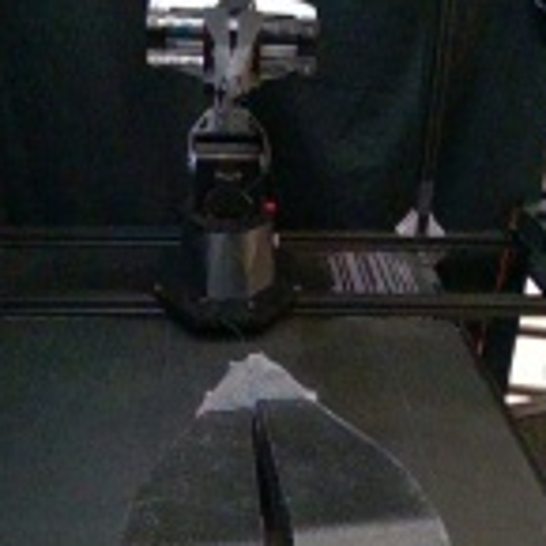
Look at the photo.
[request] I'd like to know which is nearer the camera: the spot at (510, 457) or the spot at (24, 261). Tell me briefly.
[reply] Closer: the spot at (510, 457)
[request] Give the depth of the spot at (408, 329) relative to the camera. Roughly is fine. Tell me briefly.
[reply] It's about 78 centimetres away.
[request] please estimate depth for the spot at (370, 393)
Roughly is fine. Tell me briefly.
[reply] Maybe 68 centimetres.
